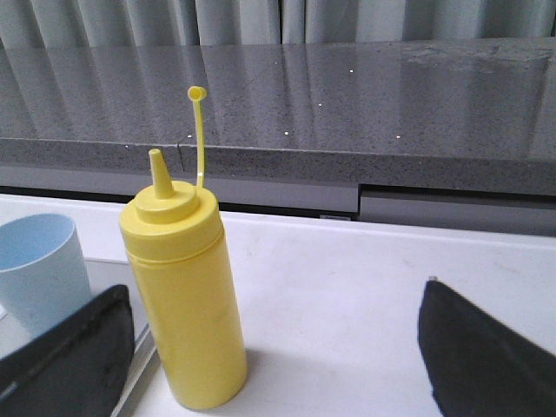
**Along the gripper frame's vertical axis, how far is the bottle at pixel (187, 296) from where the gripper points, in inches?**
It's 3.2 in down in the gripper's frame.

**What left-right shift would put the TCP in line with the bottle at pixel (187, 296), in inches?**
About 2.3 in to the left.

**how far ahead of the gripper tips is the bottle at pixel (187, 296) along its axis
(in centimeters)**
About 13.1 cm.

